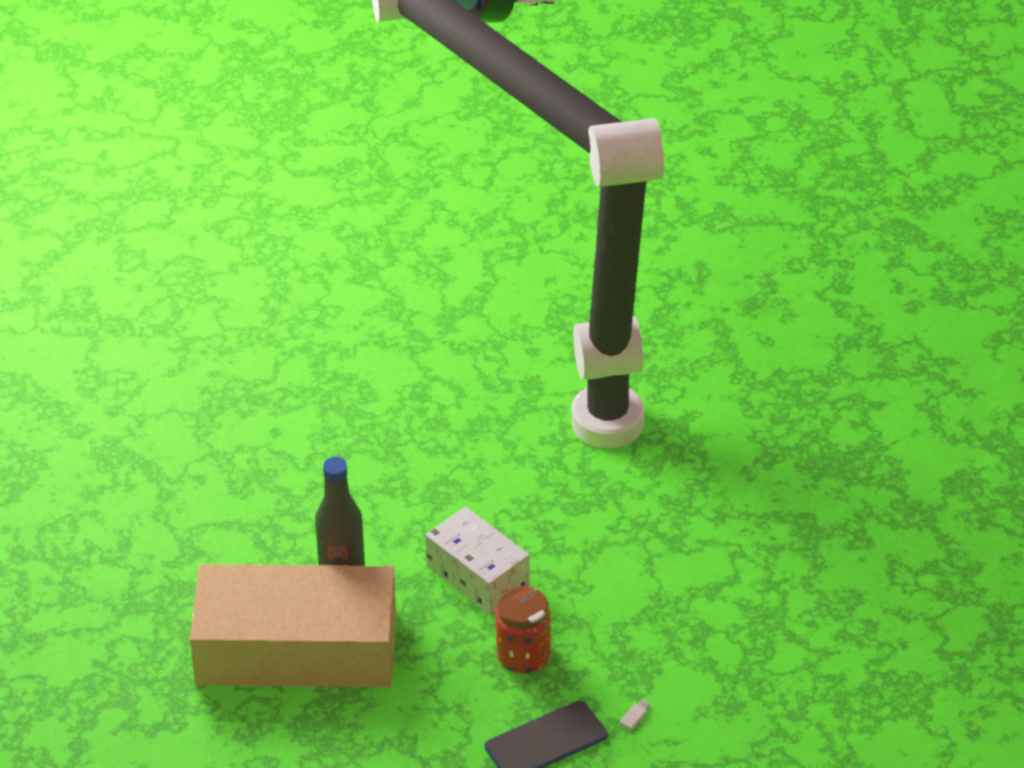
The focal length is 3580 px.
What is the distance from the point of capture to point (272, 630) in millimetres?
4417

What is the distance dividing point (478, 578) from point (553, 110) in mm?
602

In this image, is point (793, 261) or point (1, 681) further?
point (793, 261)

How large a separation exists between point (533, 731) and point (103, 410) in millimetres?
816

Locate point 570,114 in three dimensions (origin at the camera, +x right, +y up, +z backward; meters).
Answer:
(0.071, 0.329, -4.366)

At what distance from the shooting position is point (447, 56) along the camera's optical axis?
210.79 inches

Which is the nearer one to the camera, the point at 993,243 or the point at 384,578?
the point at 384,578

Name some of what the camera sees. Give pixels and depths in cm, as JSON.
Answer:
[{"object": "phone", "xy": [547, 738], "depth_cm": 438.7}, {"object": "box", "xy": [294, 625], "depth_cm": 442.2}]

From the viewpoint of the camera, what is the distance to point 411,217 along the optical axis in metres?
5.094

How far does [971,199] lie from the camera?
16.754ft

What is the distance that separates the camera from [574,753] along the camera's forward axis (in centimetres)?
437.6

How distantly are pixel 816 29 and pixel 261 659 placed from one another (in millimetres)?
1509

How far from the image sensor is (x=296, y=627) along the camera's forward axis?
442.0 cm

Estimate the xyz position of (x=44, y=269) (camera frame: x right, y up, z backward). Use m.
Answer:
(-0.656, 0.161, -5.025)

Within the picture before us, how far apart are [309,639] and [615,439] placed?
1.856 feet

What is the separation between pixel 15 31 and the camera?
17.751ft

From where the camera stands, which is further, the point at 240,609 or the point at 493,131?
the point at 493,131

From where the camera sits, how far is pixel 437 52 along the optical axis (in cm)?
536.1
